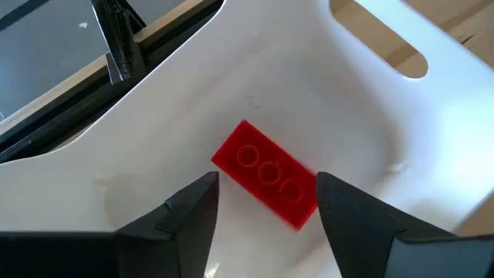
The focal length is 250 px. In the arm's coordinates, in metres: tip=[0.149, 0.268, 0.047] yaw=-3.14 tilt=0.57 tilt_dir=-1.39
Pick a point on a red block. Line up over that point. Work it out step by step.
Red block: at (265, 174)
Where the gripper would land: (273, 187)
Offset right in the picture ≈ -0.005 m
Offset up in the picture ≈ 0.007 m
Picture right, in the arm's axes = (cos(yaw), sin(yaw)) = (cos(-3.14), sin(-3.14)) = (-1.000, -0.002)
Picture up, in the arm's axes = (-sin(yaw), cos(yaw)) = (0.002, -1.000)
Move = offset right · picture right + offset up · picture up = -0.005 · (-1.000, -0.002) + 0.007 · (0.002, -1.000) = (0.005, -0.007) m
Target = tip + move = (0.149, 0.268) + (0.005, -0.007) = (0.154, 0.261) m
Distance to move = √(0.005² + (-0.007)²) = 0.009 m
Lined up before the move (within 0.02 m)? 0.009 < 0.02, so yes
